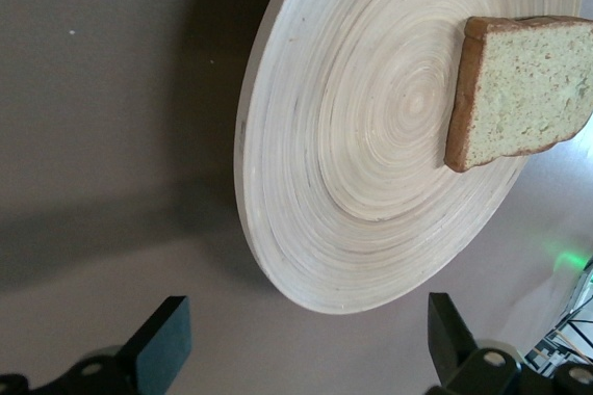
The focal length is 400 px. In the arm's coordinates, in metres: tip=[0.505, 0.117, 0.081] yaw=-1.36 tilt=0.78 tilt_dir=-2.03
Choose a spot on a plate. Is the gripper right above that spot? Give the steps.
Plate: pixel (343, 207)
Going straight down, the gripper lands at: (258, 242)
Error right in the image ~ 0.071 m
Error up in the image ~ -0.030 m (measured parallel to the ground, though from here the point appears above the landing spot)
Image right, in the arm's axes = (cos(yaw), sin(yaw)) = (cos(-1.36), sin(-1.36)) = (0.209, -0.978)
Image up, in the arm's axes = (-sin(yaw), cos(yaw)) = (0.978, 0.209)
Move = error right * image right + error up * image up = 0.071 * (0.209, -0.978) + (-0.030) * (0.978, 0.209) = (-0.015, -0.076) m
Goal = tip + move = (0.505, 0.117) + (-0.015, -0.076) = (0.490, 0.041) m
Length of the move = sqrt((-0.015)**2 + (-0.076)**2) = 0.077 m
Lined up (within 0.02 m)? 0.077 >= 0.02, so no
